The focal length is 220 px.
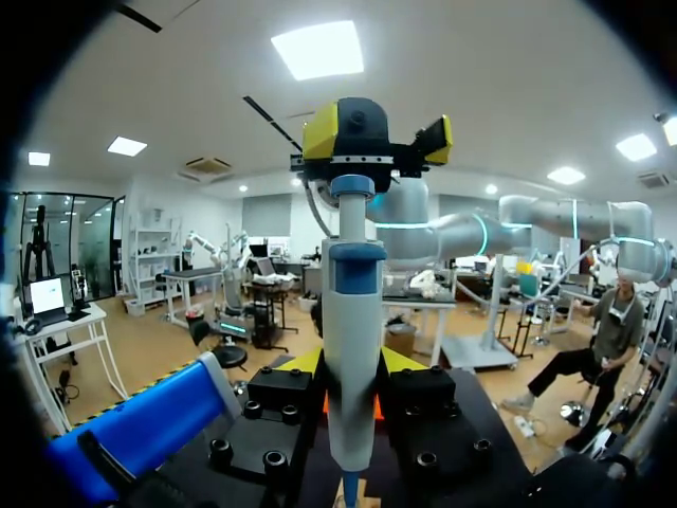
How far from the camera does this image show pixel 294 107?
74.70 inches

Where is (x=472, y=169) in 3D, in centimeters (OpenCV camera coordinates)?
(214.2, -165.5, 324.2)

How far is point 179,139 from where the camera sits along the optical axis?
6.596 feet

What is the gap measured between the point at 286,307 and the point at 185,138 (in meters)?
3.318

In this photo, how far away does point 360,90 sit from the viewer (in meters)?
1.630

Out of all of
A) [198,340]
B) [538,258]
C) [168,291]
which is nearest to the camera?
[198,340]

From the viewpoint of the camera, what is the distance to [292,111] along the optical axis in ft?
6.469

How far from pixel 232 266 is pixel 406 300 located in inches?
88.43

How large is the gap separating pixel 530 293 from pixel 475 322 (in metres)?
1.555

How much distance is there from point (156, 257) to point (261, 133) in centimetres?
326.7

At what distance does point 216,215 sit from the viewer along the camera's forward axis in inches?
198.24

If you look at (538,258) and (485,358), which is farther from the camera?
(538,258)

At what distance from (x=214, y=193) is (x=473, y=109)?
569.8 cm

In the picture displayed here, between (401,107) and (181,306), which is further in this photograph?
(181,306)

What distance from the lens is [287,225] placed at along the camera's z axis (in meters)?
5.690

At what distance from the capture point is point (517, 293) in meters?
2.037

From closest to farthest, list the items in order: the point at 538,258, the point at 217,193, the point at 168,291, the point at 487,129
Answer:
1. the point at 487,129
2. the point at 168,291
3. the point at 538,258
4. the point at 217,193

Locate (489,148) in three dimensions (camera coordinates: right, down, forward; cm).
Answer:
(195.2, -162.1, 238.0)

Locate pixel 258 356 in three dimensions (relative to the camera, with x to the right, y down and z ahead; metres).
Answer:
(-0.958, 0.965, 2.104)

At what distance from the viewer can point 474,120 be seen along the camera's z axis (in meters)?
1.813

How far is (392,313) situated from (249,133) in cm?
317.5

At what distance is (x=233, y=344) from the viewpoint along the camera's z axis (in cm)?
224.8

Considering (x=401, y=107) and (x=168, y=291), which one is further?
(x=168, y=291)
